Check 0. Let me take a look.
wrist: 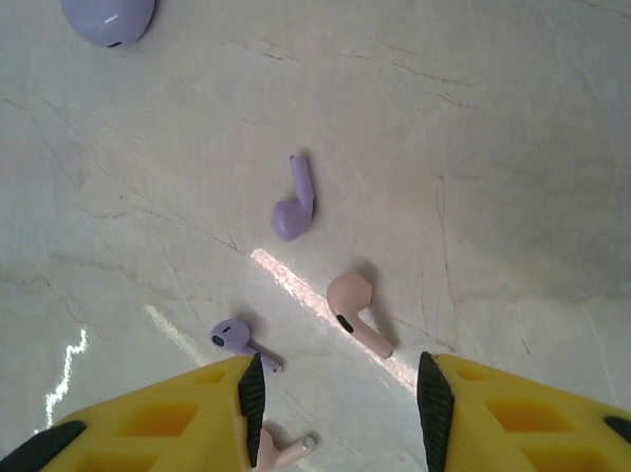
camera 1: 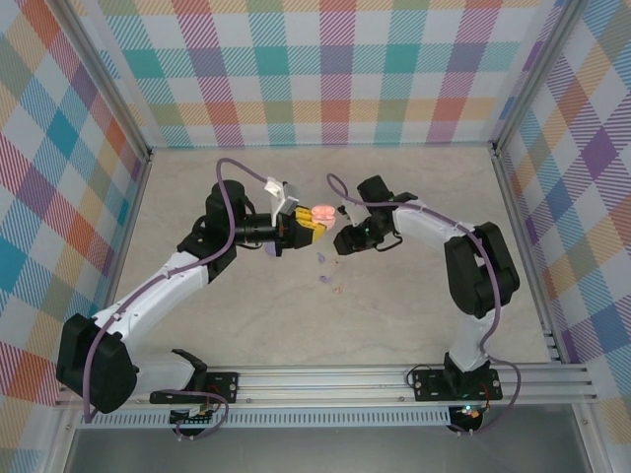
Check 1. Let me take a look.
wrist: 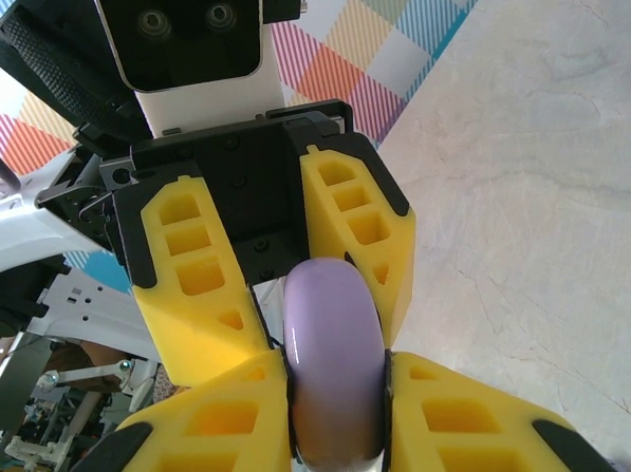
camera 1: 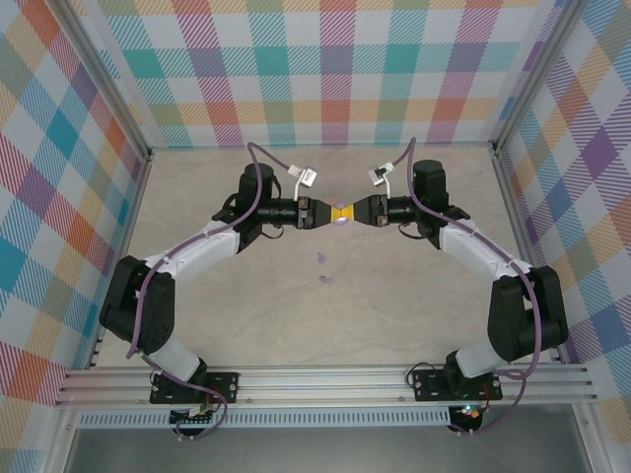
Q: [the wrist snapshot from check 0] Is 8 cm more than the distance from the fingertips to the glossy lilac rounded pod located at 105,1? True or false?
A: False
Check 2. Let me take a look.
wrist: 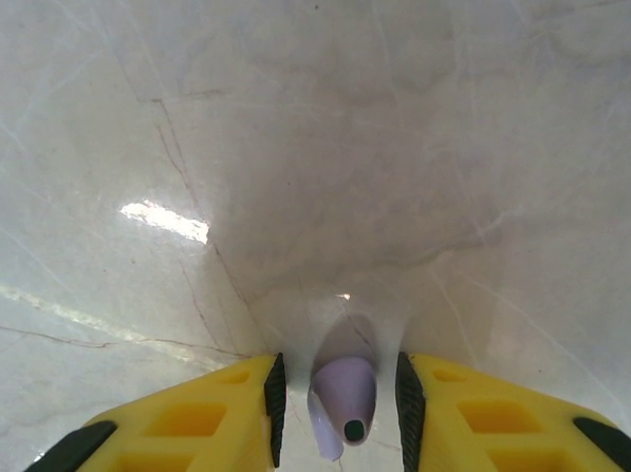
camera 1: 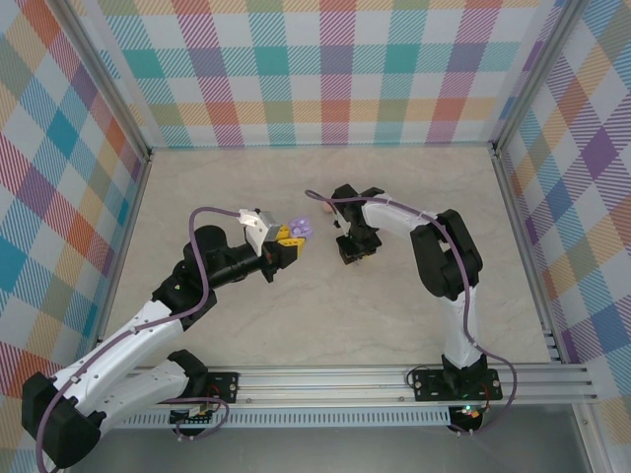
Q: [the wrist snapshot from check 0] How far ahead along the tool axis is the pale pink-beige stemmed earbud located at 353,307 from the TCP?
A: 4.9 cm more.
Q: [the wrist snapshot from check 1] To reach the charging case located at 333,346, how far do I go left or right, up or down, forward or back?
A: Travel 0.1 cm left, 1.7 cm up and 0.9 cm back.
